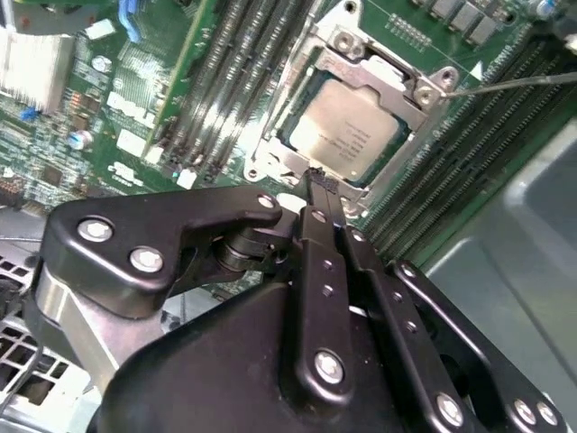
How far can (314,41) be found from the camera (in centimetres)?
16.4

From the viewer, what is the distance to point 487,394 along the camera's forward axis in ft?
0.284

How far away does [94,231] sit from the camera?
0.070 m

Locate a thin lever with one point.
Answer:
[514,82]

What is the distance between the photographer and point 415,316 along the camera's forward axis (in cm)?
9.3

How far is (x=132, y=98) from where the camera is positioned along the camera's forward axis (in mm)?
186

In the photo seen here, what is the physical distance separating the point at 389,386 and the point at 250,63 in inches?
5.88

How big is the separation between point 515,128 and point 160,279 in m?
0.183

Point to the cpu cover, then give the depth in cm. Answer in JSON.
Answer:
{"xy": [271, 163], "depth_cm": 19.2}

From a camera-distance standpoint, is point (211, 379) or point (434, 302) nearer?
point (211, 379)

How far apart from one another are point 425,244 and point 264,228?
0.137m

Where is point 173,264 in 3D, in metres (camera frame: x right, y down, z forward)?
(-0.023, 0.011, 0.074)

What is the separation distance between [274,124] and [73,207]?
126 millimetres

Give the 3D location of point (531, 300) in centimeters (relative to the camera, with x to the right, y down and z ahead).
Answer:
(10.2, 3.6, 14.7)

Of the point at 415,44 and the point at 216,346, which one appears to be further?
the point at 415,44

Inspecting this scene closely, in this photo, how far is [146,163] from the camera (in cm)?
20.4

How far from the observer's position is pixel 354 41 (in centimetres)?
15.9

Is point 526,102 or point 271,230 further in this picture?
point 526,102

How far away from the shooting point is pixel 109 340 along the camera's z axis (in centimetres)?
6.5
